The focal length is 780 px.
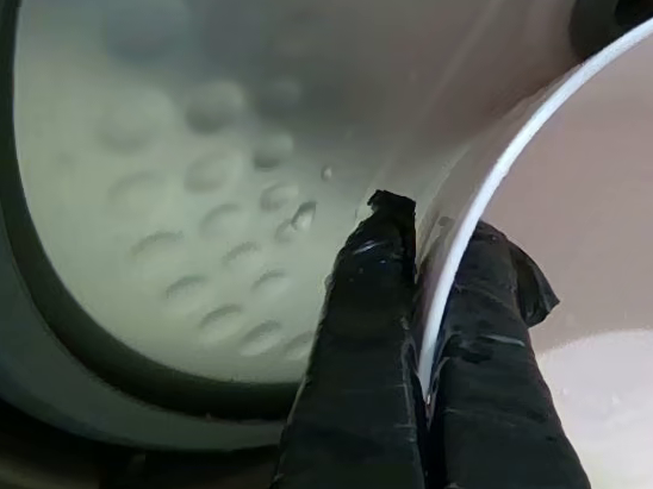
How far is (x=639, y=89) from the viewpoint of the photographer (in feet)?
0.519

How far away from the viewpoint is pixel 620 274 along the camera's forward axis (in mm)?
172

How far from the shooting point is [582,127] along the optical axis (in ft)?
0.532

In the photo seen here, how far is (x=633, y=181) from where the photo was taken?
16.7 centimetres

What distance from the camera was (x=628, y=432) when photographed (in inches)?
7.15

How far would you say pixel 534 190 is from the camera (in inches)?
6.45

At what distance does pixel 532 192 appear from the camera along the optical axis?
0.164m
